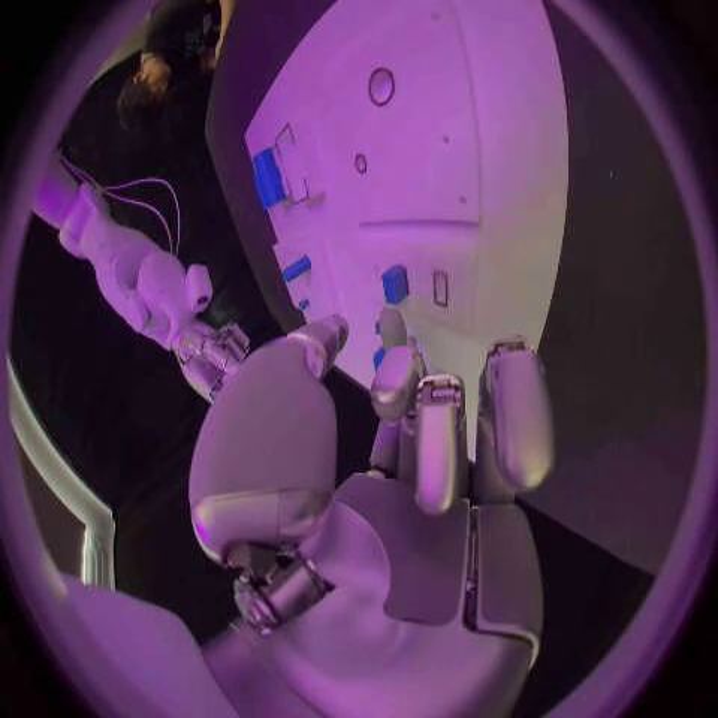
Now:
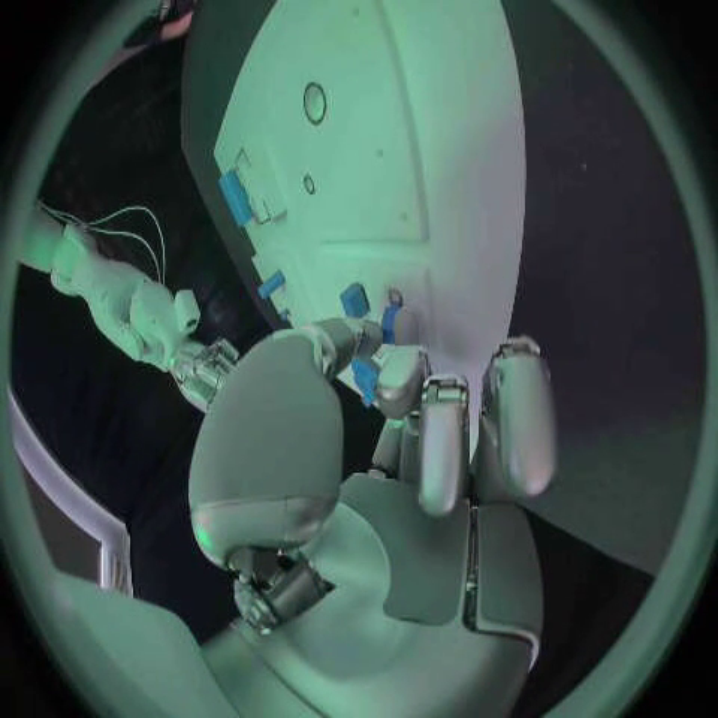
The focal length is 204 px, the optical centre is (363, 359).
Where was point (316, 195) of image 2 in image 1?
[367, 174]
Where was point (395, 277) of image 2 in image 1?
[442, 259]
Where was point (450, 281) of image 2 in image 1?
[497, 266]
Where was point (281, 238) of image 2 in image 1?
[314, 221]
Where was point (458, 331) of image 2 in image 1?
[498, 316]
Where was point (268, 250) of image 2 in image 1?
[295, 235]
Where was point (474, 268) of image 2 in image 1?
[520, 254]
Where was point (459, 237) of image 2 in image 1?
[509, 224]
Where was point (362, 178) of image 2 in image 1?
[422, 161]
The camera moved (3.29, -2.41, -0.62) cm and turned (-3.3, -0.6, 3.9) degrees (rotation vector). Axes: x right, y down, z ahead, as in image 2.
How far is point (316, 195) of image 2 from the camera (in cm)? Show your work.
In image 1: (367, 174)
Lens distortion: too large to triangulate
Depth by eye ≈ 13.8 cm
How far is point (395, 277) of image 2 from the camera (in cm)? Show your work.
In image 1: (442, 259)
Lens distortion: too large to triangulate
Depth by eye ≈ 14.1 cm
